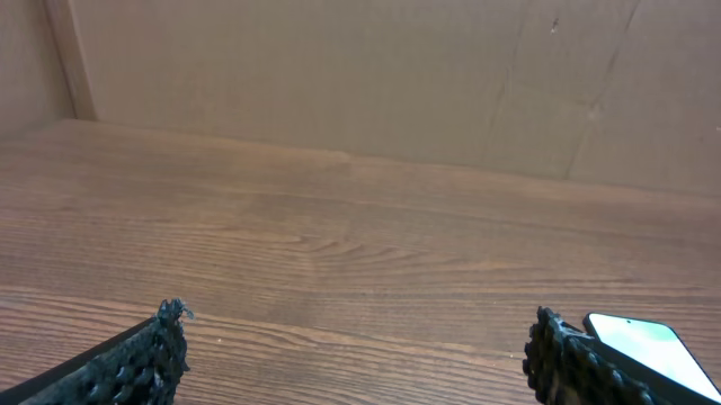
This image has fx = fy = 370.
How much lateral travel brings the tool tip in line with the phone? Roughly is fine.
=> 25 centimeters right
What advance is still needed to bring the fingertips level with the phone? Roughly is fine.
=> 16 centimeters
